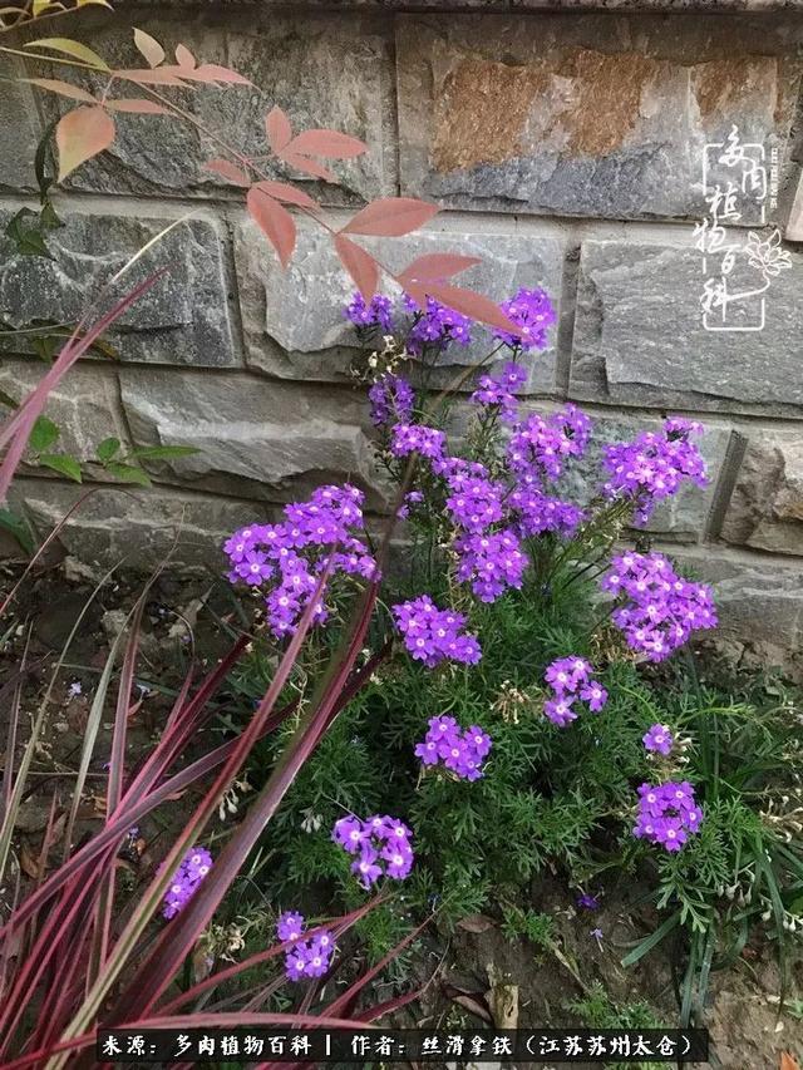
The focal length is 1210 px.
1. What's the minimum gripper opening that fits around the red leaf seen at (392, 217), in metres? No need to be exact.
It's about 0.02 m across.
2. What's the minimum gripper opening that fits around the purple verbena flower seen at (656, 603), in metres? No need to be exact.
It's about 0.06 m across.
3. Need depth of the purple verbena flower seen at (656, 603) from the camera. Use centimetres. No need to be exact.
Depth: 71 cm.
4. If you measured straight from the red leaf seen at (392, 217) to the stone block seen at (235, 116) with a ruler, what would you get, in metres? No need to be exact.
They're about 0.25 m apart.
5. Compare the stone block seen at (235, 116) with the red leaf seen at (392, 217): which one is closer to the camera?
The red leaf is nearer the lens.
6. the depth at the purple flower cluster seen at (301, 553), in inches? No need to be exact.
Around 30 in.
